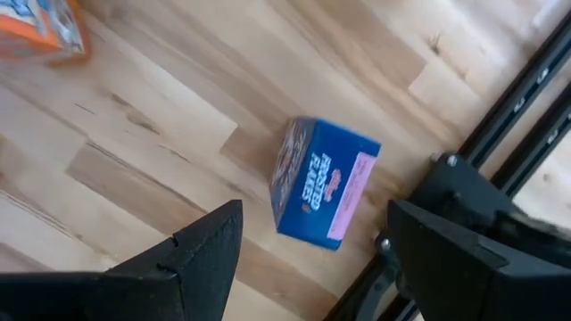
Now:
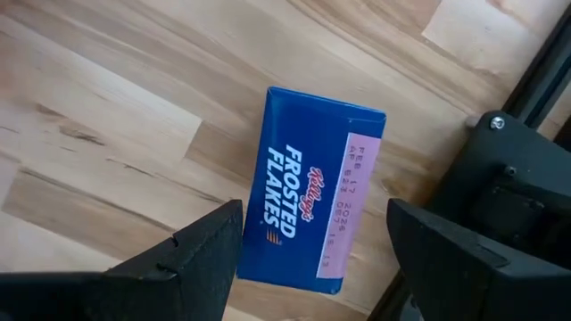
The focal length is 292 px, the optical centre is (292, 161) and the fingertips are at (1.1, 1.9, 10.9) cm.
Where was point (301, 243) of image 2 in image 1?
[321, 214]
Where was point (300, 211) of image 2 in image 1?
[324, 194]
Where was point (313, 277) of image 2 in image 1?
[325, 236]
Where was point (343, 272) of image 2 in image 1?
[340, 235]
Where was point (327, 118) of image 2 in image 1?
[347, 141]
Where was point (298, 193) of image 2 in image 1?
[325, 183]
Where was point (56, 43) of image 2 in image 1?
[138, 51]
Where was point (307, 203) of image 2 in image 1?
[329, 190]
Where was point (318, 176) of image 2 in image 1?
[338, 174]
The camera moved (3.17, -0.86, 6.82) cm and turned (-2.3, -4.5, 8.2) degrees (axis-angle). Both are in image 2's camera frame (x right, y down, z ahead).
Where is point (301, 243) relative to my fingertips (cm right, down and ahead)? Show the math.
Same point in image 1: (321, 214)
Lens distortion: small
With the camera's turn undone = (321, 214) rotated by (2.3, 4.5, -8.2) degrees = (351, 196)
Parallax in x = 351 - 301 = 50 px
Pixels from centre = 351 - 292 = 59 px
Depth = (focal length * move right - pixels from centre * move ahead) / parallax = (292 * 3.17 - 59 * 6.82) / 50 = (925.64 - 402.38) / 50 = 523.26 / 50 = 10.5 cm
Right of the camera = (x - centre x) * depth / focal length = (301 - 292) * 10.5 / 292 = 0.3 cm
Down from the camera = (y - centre y) * depth / focal length = (243 - 161) * 10.5 / 292 = 2.9 cm
Offset = (right, down, depth) - fingertips = (0.3, 2.9, 10.5) - (1.1, 1.9, 10.9) = (-0.8, 1.0, -0.4) cm
Is that point where the fingertips would close? yes
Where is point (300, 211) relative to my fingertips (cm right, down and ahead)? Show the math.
Same point in image 1: (324, 194)
Lens distortion: small
With the camera's turn undone = (324, 194) rotated by (2.3, 4.5, -8.2) degrees = (351, 176)
Parallax in x = 351 - 300 = 51 px
Pixels from centre = 351 - 292 = 59 px
Depth = (focal length * move right - pixels from centre * move ahead) / parallax = (292 * 3.17 - 59 * 6.82) / 51 = (925.64 - 402.38) / 51 = 523.26 / 51 = 10.3 cm
Right of the camera = (x - centre x) * depth / focal length = (300 - 292) * 10.3 / 292 = 0.3 cm
Down from the camera = (y - centre y) * depth / focal length = (211 - 161) * 10.3 / 292 = 1.8 cm
Offset = (right, down, depth) - fingertips = (0.3, 1.8, 10.3) - (1.1, 1.9, 10.9) = (-0.8, -0.1, -0.6) cm
Is that point where the fingertips would close? yes
